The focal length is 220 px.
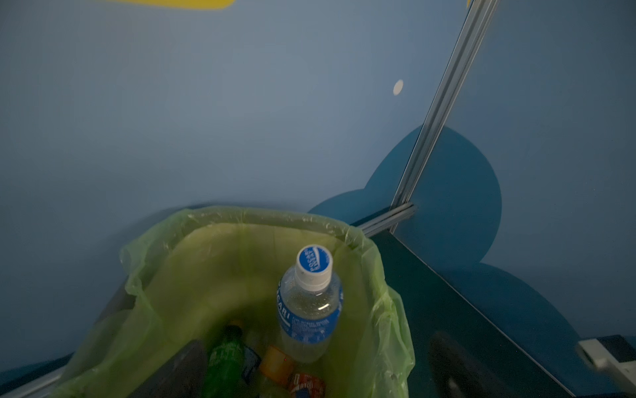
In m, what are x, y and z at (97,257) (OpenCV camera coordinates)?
(-0.271, 0.048, 0.276)

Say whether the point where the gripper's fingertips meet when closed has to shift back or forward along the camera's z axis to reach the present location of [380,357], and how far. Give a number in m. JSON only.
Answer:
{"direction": "forward", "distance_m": 0.091}

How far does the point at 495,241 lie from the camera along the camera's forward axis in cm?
52.2

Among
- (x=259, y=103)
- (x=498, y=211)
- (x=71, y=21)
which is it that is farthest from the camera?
(x=498, y=211)

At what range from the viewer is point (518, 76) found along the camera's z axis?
0.409 m

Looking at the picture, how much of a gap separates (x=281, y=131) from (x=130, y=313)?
258 millimetres

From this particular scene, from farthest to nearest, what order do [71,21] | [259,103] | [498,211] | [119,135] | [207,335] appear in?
[498,211], [207,335], [259,103], [119,135], [71,21]

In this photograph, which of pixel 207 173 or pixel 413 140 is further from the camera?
pixel 413 140

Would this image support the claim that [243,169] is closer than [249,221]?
No

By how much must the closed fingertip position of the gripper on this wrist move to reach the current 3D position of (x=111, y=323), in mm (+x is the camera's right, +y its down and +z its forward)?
(-162, 30, 83)

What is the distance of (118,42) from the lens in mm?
184

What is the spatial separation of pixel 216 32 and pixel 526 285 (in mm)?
712

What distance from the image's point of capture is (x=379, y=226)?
0.629 meters

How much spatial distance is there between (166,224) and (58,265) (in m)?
0.135

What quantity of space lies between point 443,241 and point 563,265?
0.230 metres

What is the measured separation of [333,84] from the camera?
1.070ft

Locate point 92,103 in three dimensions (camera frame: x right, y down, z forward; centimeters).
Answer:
(-19.5, -9.3, 19.6)

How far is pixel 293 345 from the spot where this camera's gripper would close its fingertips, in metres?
0.163

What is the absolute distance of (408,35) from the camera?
354 millimetres

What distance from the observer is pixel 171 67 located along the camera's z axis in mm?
212

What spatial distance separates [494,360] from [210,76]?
0.713m

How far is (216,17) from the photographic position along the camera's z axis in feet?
0.688

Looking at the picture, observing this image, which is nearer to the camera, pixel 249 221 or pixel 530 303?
pixel 249 221

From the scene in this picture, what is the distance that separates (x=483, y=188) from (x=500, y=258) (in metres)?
0.161

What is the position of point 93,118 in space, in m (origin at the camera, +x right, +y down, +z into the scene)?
(-0.200, -0.083, 0.202)

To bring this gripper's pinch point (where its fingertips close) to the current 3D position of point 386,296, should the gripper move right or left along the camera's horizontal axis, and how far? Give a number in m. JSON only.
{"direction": "right", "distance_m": 0.070}

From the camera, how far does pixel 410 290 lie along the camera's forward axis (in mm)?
583
